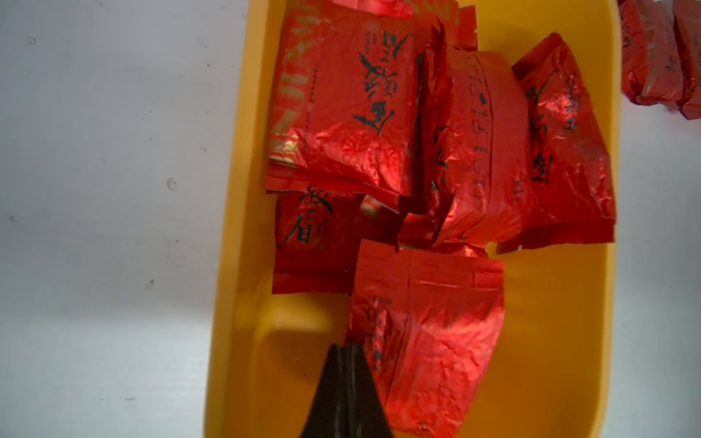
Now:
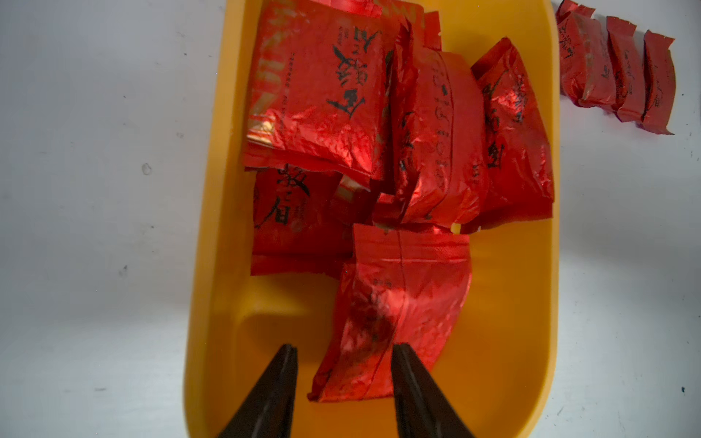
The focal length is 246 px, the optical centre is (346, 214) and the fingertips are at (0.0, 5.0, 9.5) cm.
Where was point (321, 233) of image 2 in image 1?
[344, 252]
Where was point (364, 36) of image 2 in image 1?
[393, 40]
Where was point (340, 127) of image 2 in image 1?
[366, 145]
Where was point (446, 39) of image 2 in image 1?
[483, 36]
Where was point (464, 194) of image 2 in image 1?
[505, 213]
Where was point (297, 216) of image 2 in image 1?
[319, 235]
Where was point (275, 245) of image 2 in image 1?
[296, 263]
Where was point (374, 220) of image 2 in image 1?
[400, 240]
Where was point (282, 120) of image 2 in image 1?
[305, 138]
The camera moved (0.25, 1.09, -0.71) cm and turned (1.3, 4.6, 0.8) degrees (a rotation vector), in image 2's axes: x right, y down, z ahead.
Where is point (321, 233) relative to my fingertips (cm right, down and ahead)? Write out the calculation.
Same point in image 1: (344, 252)
Lens distortion: small
Corrected for the turn = (344, 252) rotated by (-1.3, -4.6, -0.8) degrees = (325, 258)
Shift in y = 258 - 233 = 25 px
Pixels from centre = 258 - 214 = 44 px
Depth = (focal length × move down - pixels from centre × move ahead) / shift = (246 × 1.09 - 44 × (-0.71)) / 25 = (268.14 - (-31.24)) / 25 = 299.38 / 25 = 12.0 cm
Right of the camera = (x - centre x) × depth / focal length = (321 - 346) × 12.0 / 246 = -1.2 cm
Down from the camera = (y - centre y) × depth / focal length = (233 - 214) × 12.0 / 246 = 0.9 cm
Offset = (right, down, depth) - fingertips = (-1.2, 0.9, 12.0) - (0.0, 5.0, 9.5) = (-1.2, -4.1, 2.5) cm
Between the fingers? no
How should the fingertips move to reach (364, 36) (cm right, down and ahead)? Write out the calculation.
Same point in image 1: (393, 40)
Lens distortion: small, but non-square pixels can throw off triangulation
Depth ≈ 11.9 cm
Right of the camera ≈ 0.9 cm
Down from the camera ≈ -8.1 cm
Offset = (right, down, depth) - fingertips = (0.9, -8.1, 11.9) - (0.0, 5.0, 9.5) = (0.9, -13.1, 2.4) cm
Between the fingers? no
